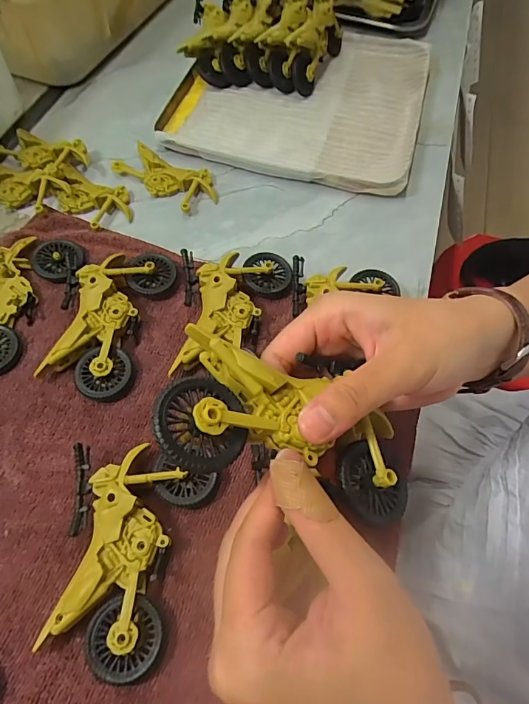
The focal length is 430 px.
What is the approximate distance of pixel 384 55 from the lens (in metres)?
0.483

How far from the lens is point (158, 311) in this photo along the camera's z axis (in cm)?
31.4

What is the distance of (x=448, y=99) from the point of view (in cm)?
45.4

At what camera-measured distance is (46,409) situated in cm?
27.3

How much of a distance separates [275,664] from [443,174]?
414mm

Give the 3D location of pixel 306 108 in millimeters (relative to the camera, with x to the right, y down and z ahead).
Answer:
(44, -252, 440)

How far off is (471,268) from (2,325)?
695 millimetres

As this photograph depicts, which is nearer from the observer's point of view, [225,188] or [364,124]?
[225,188]

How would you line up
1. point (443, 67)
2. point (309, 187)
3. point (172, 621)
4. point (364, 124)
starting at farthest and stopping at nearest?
point (443, 67) > point (364, 124) > point (309, 187) > point (172, 621)

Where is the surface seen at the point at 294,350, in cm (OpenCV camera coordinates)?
(1.4, -0.1, 20.2)

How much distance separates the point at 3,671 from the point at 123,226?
0.302 meters

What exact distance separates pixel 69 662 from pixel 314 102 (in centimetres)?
49.9

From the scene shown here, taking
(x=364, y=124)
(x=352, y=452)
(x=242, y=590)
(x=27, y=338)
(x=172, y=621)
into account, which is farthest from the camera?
(x=364, y=124)

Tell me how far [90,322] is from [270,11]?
1.264ft

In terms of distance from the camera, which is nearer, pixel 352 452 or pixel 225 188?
pixel 352 452

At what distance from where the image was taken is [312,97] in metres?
0.448

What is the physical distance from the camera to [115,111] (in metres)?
0.435

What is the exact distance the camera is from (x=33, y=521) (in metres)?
0.242

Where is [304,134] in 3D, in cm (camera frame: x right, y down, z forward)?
(4.0, -21.4, 41.9)

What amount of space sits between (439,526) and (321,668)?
214mm

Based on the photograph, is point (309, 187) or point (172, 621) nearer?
point (172, 621)

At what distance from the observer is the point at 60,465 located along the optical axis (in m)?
0.258

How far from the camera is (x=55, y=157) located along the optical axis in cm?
37.3
